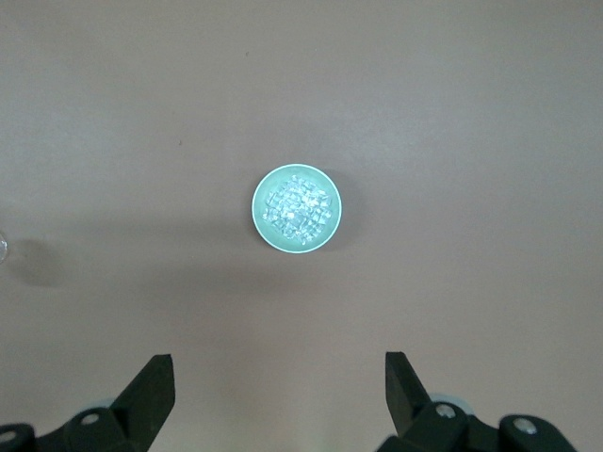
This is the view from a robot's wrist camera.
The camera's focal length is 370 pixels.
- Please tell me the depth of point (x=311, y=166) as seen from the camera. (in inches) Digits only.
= 23.2
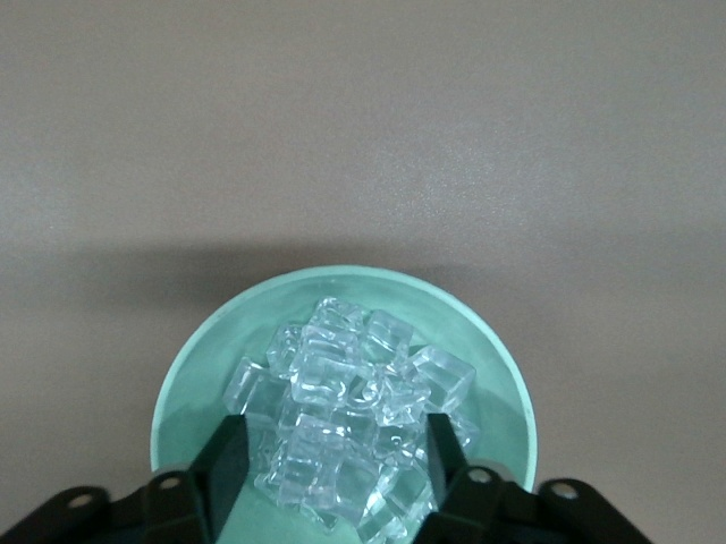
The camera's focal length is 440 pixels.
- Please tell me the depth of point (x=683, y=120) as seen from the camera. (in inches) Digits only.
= 7.7
